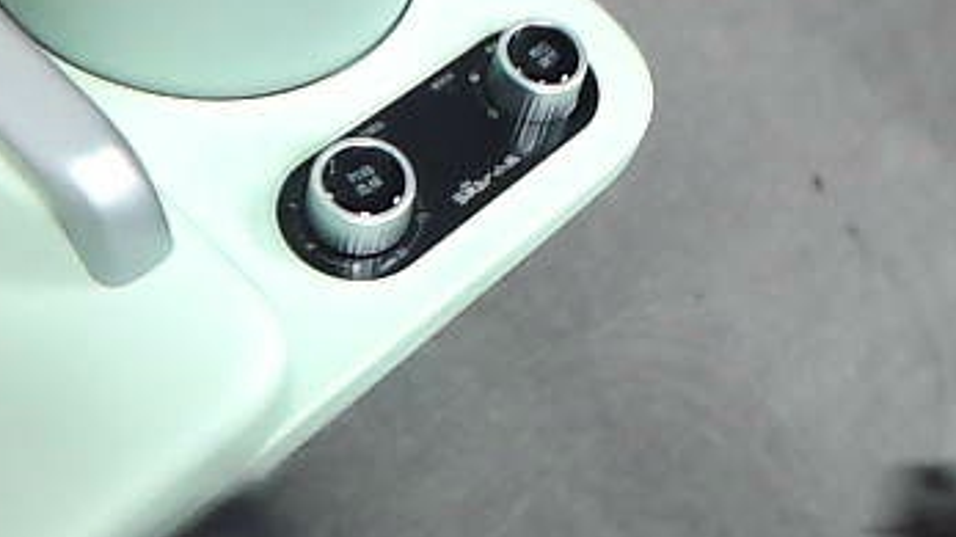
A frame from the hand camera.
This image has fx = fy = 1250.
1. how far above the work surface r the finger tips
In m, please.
0.298 metres.
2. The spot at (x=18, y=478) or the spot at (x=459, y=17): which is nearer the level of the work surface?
The spot at (x=459, y=17).
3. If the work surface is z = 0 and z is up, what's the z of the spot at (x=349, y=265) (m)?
0.059 metres.
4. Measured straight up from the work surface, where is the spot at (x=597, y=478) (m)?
0.000 metres.
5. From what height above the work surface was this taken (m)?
0.414 metres.
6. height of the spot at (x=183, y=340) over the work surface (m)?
0.085 metres.
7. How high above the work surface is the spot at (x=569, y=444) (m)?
0.000 metres.
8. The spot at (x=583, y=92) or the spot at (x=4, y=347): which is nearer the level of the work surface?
The spot at (x=583, y=92).
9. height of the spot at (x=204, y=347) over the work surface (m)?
0.085 metres.
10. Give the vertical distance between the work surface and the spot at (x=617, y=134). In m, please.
0.055 metres.
